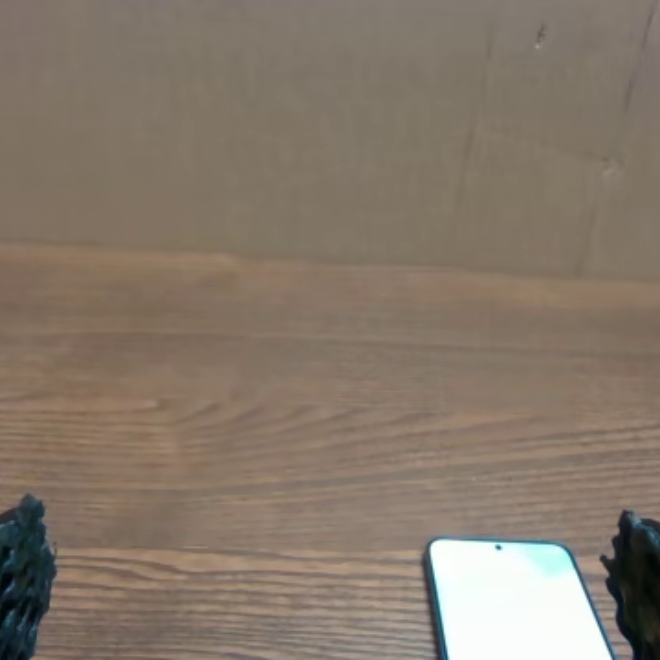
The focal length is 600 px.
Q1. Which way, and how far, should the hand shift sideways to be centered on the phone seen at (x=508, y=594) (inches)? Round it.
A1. Right 3 inches.

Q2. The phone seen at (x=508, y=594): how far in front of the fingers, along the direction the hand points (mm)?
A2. 129 millimeters.

